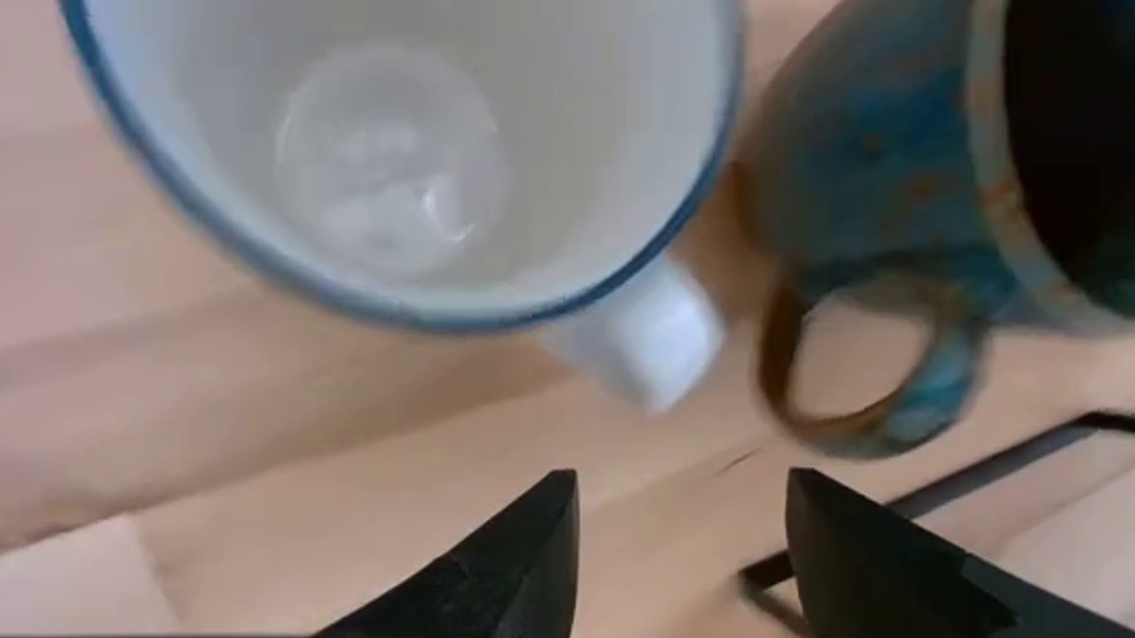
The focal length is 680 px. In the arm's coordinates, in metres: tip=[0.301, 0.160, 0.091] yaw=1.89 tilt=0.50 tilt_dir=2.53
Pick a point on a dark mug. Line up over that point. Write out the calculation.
Dark mug: at (1054, 177)
Where the gripper would land: (526, 419)
Offset right in the picture ~ 0.136 m
Offset up in the picture ~ 0.070 m
Picture right, in the arm's axes = (cos(yaw), sin(yaw)) = (cos(1.89), sin(1.89)) = (-0.314, 0.949)
Picture up, in the arm's axes = (-sin(yaw), cos(yaw)) = (-0.949, -0.314)
Move = offset right * picture right + offset up * picture up = 0.136 * (-0.314, 0.949) + 0.070 * (-0.949, -0.314) = (-0.109, 0.107) m
New position = tip + move = (0.301, 0.160) + (-0.109, 0.107) = (0.192, 0.267) m
Distance to move = sqrt((-0.109)**2 + 0.107**2) = 0.153 m
Lined up before moving (within 0.02 m)? 0.153 >= 0.02, so no
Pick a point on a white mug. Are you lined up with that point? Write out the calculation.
White mug: at (445, 156)
Where the gripper would land: (526, 419)
Offset right in the picture ~ -0.023 m
Offset up in the picture ~ 0.073 m
Picture right, in the arm's axes = (cos(yaw), sin(yaw)) = (cos(1.89), sin(1.89)) = (-0.314, 0.949)
Picture up, in the arm's axes = (-sin(yaw), cos(yaw)) = (-0.949, -0.314)
Move = offset right * picture right + offset up * picture up = -0.023 * (-0.314, 0.949) + 0.073 * (-0.949, -0.314) = (-0.062, -0.045) m
New position = tip + move = (0.301, 0.160) + (-0.062, -0.045) = (0.239, 0.115) m
Distance to move = sqrt((-0.062)**2 + (-0.045)**2) = 0.077 m
Lined up (within 0.02 m)? 0.077 >= 0.02, so no
